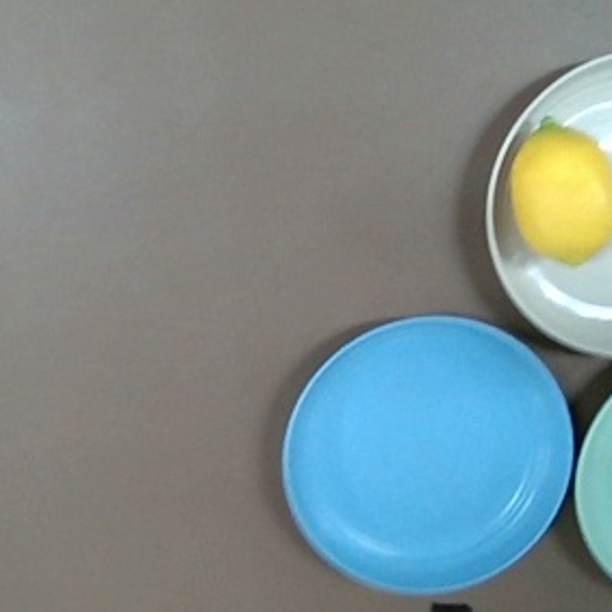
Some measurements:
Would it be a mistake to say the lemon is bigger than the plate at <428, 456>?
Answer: Yes
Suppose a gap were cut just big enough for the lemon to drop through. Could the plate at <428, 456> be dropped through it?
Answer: No
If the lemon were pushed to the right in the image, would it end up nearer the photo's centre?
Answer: No
